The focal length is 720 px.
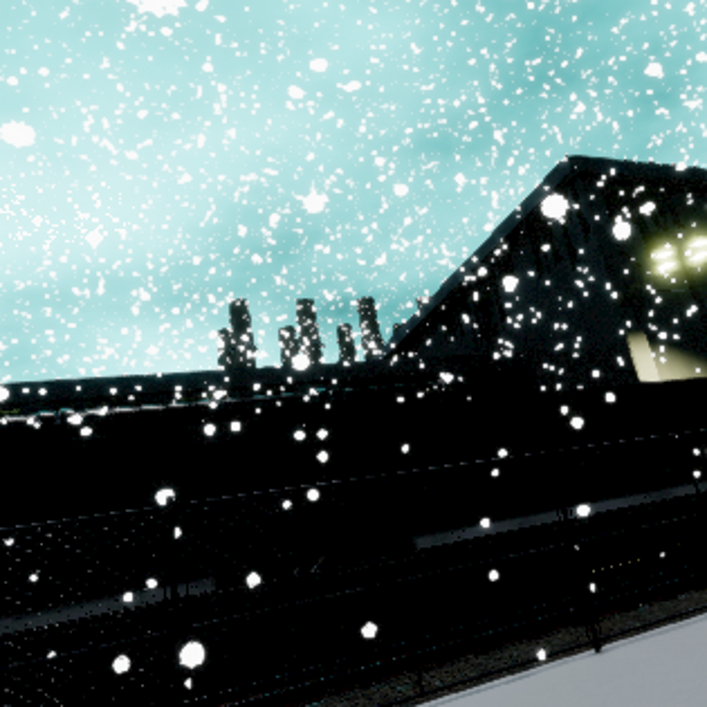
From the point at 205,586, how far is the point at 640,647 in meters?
6.77

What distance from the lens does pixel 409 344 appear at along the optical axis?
45.7m

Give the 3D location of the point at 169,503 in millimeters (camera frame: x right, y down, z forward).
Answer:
(-1545, 1303, 6975)

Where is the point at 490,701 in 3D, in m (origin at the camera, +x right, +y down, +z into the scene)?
(1.25, 2.99, 6.41)

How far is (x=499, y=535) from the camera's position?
1336 cm

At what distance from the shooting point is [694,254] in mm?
23854

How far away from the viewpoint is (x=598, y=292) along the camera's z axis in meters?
27.3

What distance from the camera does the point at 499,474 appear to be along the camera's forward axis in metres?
14.1

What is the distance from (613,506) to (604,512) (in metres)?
0.34

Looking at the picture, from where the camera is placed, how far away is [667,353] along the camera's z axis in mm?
26817

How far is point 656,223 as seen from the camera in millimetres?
29103

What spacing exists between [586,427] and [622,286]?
13.6 meters

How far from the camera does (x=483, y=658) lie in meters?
8.24

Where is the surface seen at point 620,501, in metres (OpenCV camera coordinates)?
(5.63, 3.05, 14.48)

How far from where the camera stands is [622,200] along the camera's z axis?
1142 inches

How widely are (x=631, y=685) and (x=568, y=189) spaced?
25.5 m

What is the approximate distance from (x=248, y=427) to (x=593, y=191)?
2061cm

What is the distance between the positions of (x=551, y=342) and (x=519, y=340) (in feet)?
8.69
